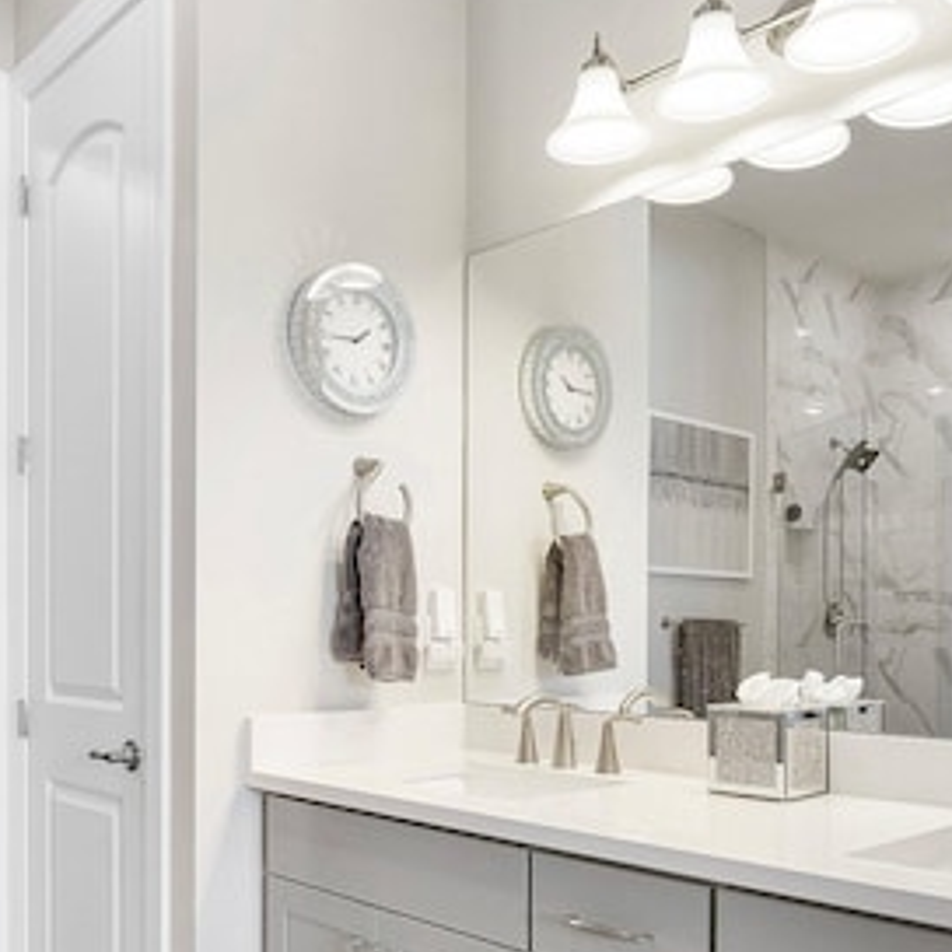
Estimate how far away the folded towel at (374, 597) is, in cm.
215.0
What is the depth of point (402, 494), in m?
2.229
